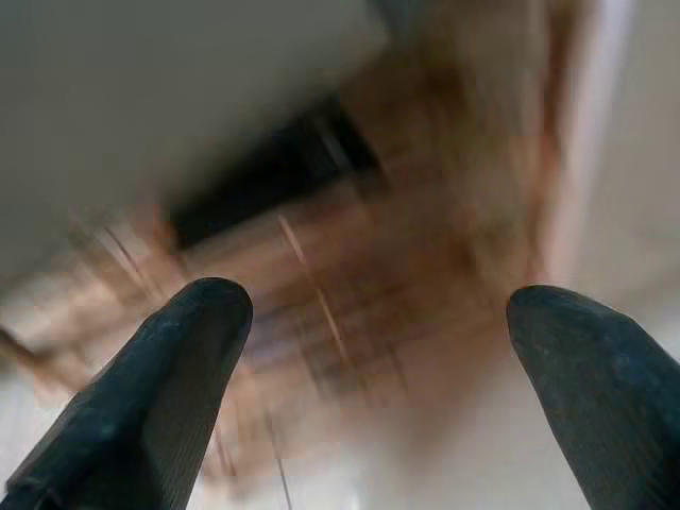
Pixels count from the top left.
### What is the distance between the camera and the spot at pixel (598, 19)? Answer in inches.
13.7in

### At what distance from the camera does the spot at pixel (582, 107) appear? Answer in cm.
40.7cm

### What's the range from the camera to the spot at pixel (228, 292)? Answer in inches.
3.7in

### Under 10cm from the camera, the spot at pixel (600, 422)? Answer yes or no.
yes

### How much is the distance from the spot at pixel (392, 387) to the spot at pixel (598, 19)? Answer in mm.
680mm

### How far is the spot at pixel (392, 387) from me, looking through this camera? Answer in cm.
84.6cm

